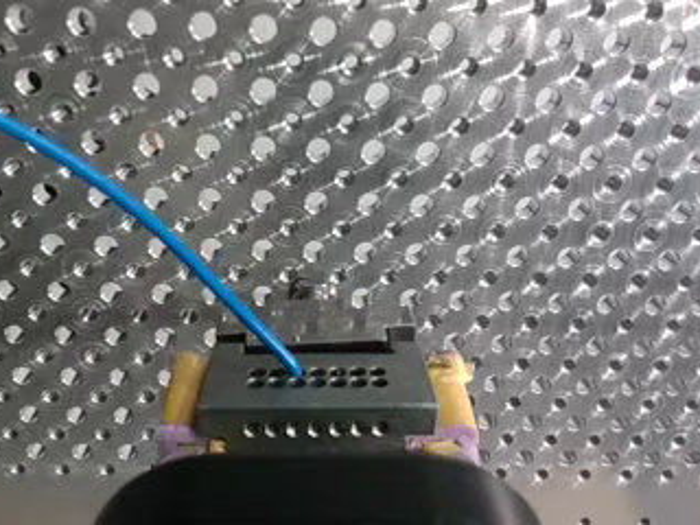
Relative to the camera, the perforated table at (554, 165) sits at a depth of 0.260 m.
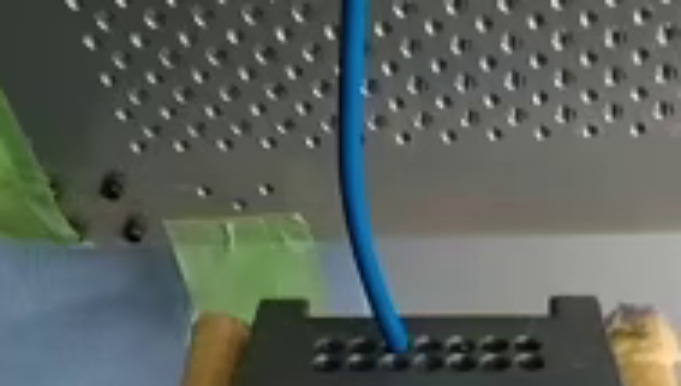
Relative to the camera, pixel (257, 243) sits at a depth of 0.523 m.
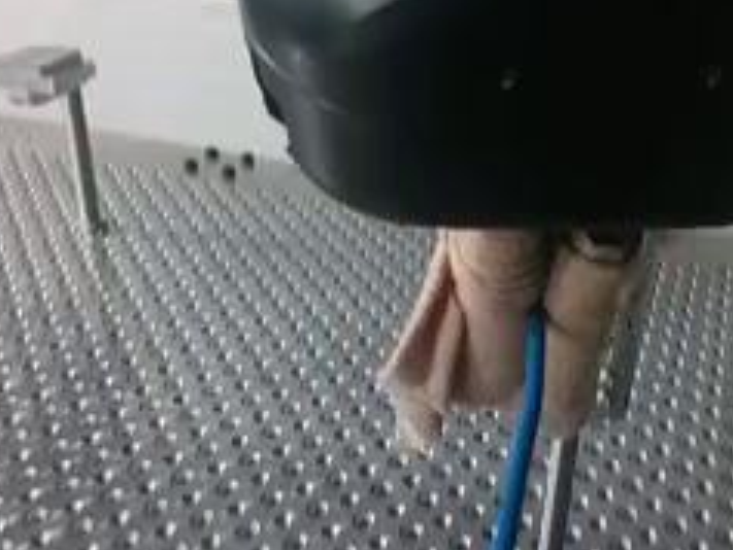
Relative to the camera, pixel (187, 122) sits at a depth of 1.257 m.
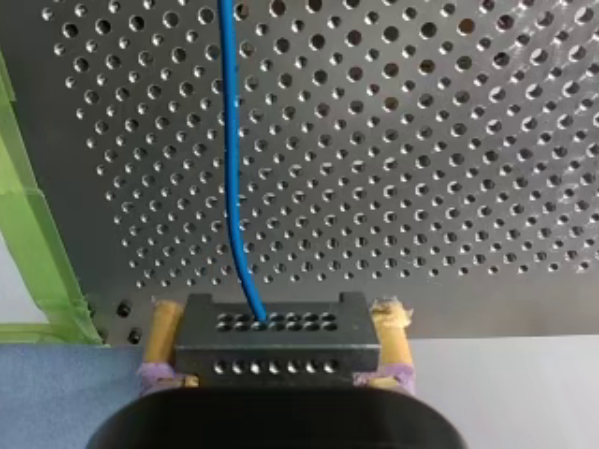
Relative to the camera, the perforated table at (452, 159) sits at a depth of 0.361 m.
